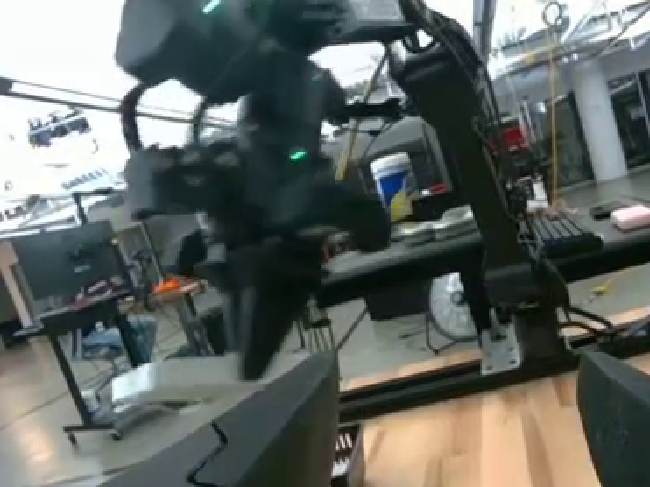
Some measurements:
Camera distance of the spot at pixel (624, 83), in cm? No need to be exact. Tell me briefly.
The spot at pixel (624, 83) lies at roughly 411 centimetres from the camera.
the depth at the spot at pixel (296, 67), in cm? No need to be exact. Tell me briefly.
The distance between the lens and the spot at pixel (296, 67) is 38 centimetres.
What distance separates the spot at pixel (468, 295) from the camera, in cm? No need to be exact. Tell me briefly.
The z-distance from the camera to the spot at pixel (468, 295) is 70 centimetres.
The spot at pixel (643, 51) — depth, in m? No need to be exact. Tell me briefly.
The spot at pixel (643, 51) sits 4.08 metres from the camera.
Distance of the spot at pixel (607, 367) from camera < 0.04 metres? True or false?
False.
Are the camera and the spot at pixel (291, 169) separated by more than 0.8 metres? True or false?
False.
